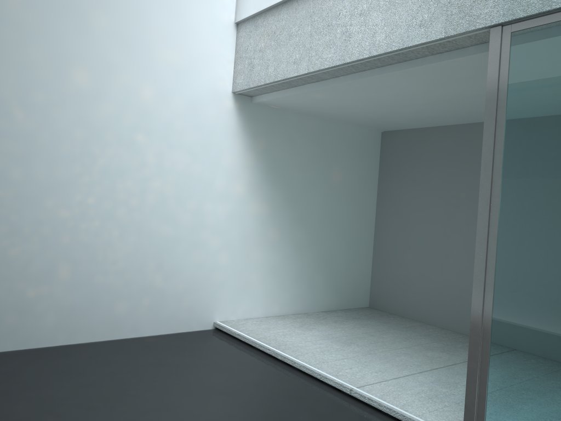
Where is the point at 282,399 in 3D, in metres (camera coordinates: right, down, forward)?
(0.01, 1.21, 2.86)

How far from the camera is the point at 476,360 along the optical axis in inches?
92.3

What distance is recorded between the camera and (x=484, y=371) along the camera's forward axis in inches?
91.2

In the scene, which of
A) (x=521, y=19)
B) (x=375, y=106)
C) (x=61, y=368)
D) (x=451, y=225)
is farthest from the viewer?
(x=451, y=225)

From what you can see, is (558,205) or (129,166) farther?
(129,166)

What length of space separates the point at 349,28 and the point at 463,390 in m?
2.44

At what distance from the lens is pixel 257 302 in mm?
4581

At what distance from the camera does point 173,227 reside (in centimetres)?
404

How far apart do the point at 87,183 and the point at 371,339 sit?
2.62m

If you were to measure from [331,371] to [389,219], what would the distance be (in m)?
2.47

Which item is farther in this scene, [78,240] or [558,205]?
[78,240]

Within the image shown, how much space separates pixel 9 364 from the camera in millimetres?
3079

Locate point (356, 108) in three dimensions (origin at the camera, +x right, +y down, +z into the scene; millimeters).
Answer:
(694, -770, 4407)

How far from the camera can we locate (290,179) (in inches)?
188

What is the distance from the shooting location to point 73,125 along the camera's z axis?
3542 millimetres

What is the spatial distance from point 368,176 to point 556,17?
3339 millimetres

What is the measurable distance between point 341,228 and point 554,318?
10.4ft

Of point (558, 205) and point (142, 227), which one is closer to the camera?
point (558, 205)

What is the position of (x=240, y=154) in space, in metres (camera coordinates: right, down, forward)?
(-0.36, -0.36, 4.42)

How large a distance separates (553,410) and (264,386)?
1.63 metres

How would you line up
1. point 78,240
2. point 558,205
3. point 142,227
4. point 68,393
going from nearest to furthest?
point 558,205 → point 68,393 → point 78,240 → point 142,227

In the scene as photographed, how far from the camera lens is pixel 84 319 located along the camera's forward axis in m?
3.63

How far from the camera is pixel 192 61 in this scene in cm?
410
